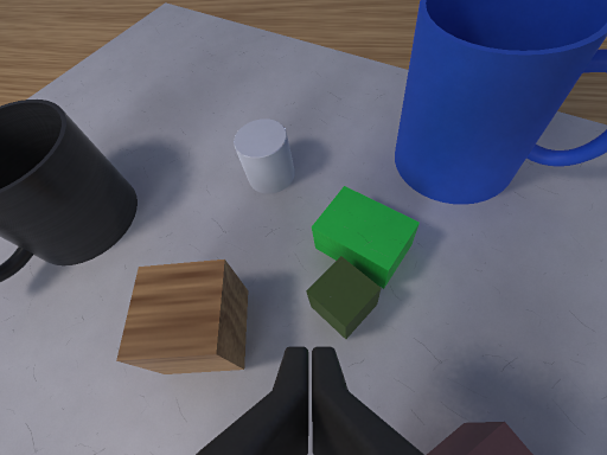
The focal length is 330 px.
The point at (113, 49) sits 0.39m from the camera.
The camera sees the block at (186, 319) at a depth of 0.16m.
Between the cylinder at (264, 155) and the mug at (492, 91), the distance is 0.13m.
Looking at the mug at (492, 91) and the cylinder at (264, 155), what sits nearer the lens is the mug.
